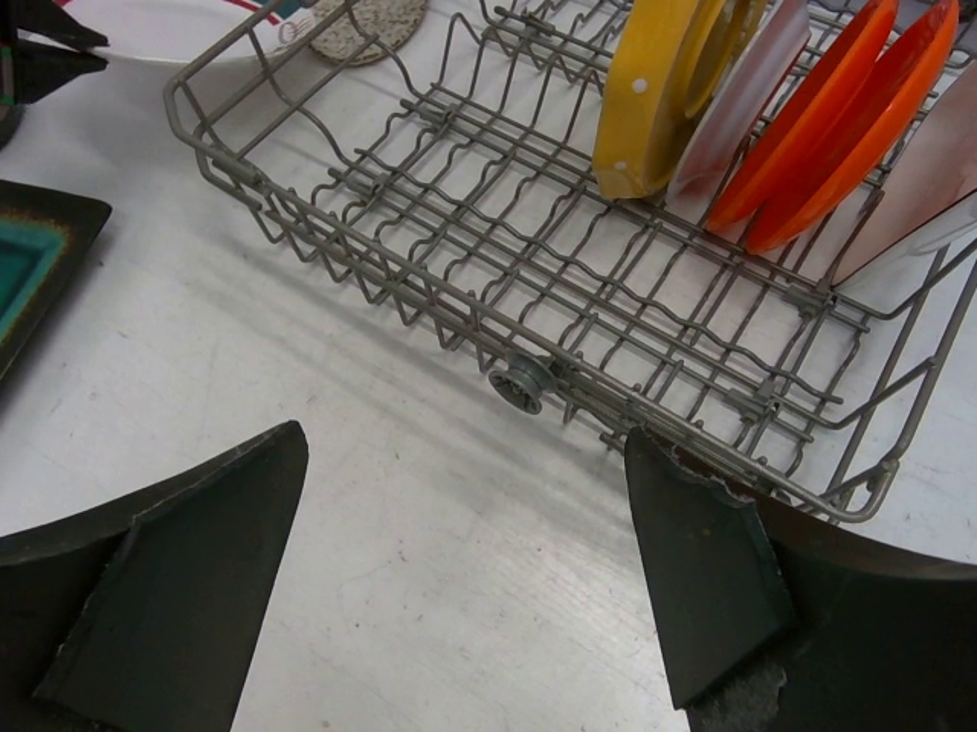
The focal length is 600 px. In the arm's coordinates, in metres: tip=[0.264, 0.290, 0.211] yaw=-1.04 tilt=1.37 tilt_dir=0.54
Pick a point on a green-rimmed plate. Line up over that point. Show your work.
Green-rimmed plate: pixel (49, 227)
Going straight down, the gripper lands at: (504, 573)
Error right in the image ≈ -0.317 m
Error up in the image ≈ 0.230 m
Image right, in the arm's axes = (cos(yaw), sin(yaw)) = (cos(-1.04), sin(-1.04)) = (0.506, -0.862)
Image up, in the arm's axes = (-sin(yaw), cos(yaw)) = (0.862, 0.506)
Move = error right · image right + error up · image up = -0.317 · (0.506, -0.862) + 0.230 · (0.862, 0.506) = (0.038, 0.390) m
Target = tip + move = (0.264, 0.290) + (0.038, 0.390) = (0.302, 0.680) m
Distance to move = √(0.038² + 0.390²) = 0.392 m
Lined up to begin with (within 0.02 m)? 0.392 ≥ 0.02, so no
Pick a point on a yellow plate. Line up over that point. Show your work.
Yellow plate: pixel (680, 44)
Going straight down, the gripper lands at: (504, 573)
Error right in the image ≈ 0.091 m
Error up in the image ≈ 0.206 m
Image right, in the arm's axes = (cos(yaw), sin(yaw)) = (cos(-1.04), sin(-1.04)) = (0.506, -0.862)
Image up, in the arm's axes = (-sin(yaw), cos(yaw)) = (0.862, 0.506)
Move = error right · image right + error up · image up = 0.091 · (0.506, -0.862) + 0.206 · (0.862, 0.506) = (0.224, 0.026) m
Target = tip + move = (0.264, 0.290) + (0.224, 0.026) = (0.488, 0.316) m
Distance to move = √(0.224² + 0.026²) = 0.226 m
Lined up to begin with (within 0.02 m)? 0.226 ≥ 0.02, so no
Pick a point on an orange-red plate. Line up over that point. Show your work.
Orange-red plate: pixel (880, 113)
Going straight down, the gripper lands at: (504, 573)
Error right in the image ≈ 0.179 m
Error up in the image ≈ 0.174 m
Image right, in the arm's axes = (cos(yaw), sin(yaw)) = (cos(-1.04), sin(-1.04)) = (0.506, -0.862)
Image up, in the arm's axes = (-sin(yaw), cos(yaw)) = (0.862, 0.506)
Move = error right · image right + error up · image up = 0.179 · (0.506, -0.862) + 0.174 · (0.862, 0.506) = (0.241, -0.066) m
Target = tip + move = (0.264, 0.290) + (0.241, -0.066) = (0.505, 0.224) m
Distance to move = √(0.241² + (-0.066)²) = 0.250 m
Lined up to begin with (within 0.02 m)? 0.250 ≥ 0.02, so no
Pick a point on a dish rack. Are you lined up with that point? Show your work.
Dish rack: pixel (446, 197)
Going straight down, the gripper lands at: (504, 573)
Error right in the image ≈ -0.037 m
Error up in the image ≈ 0.249 m
Image right, in the arm's axes = (cos(yaw), sin(yaw)) = (cos(-1.04), sin(-1.04)) = (0.506, -0.862)
Image up, in the arm's axes = (-sin(yaw), cos(yaw)) = (0.862, 0.506)
Move = error right · image right + error up · image up = -0.037 · (0.506, -0.862) + 0.249 · (0.862, 0.506) = (0.196, 0.158) m
Target = tip + move = (0.264, 0.290) + (0.196, 0.158) = (0.460, 0.448) m
Distance to move = √(0.196² + 0.158²) = 0.252 m
Lined up (within 0.02 m)? 0.252 ≥ 0.02, so no
